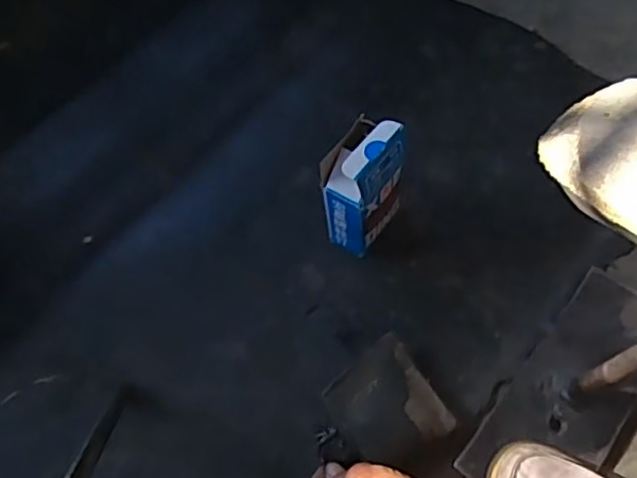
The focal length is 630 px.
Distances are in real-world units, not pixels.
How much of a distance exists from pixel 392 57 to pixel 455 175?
183 millimetres

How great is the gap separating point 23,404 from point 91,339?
88mm

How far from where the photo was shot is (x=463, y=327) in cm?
64.2

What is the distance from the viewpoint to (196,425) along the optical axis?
61.6 centimetres

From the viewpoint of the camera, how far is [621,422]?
58.3cm

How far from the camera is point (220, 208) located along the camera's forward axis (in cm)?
72.2

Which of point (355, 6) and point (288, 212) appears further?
point (355, 6)

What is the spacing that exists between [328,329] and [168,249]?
20.4 cm

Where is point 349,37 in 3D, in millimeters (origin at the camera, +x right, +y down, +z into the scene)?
(40, -260, 815)

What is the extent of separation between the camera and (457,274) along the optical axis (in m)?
0.670

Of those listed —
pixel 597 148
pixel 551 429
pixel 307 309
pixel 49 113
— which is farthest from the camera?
pixel 49 113

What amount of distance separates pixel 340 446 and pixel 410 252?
0.221 m

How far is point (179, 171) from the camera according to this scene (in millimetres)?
759

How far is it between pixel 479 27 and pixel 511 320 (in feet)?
1.292

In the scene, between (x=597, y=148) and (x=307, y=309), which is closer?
(x=597, y=148)

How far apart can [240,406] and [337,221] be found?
0.207 m

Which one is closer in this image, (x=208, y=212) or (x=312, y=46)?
(x=208, y=212)

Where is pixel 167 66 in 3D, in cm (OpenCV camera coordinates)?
(-20.0, -22.8, 83.2)

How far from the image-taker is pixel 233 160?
0.756 metres

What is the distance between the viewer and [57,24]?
0.830 metres

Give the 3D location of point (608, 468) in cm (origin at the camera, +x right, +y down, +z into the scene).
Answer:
(26.4, 20.9, 57.4)

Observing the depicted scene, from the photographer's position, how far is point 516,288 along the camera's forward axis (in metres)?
0.656

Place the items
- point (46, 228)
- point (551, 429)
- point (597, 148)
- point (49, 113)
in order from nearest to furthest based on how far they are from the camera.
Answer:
point (597, 148) < point (551, 429) < point (46, 228) < point (49, 113)
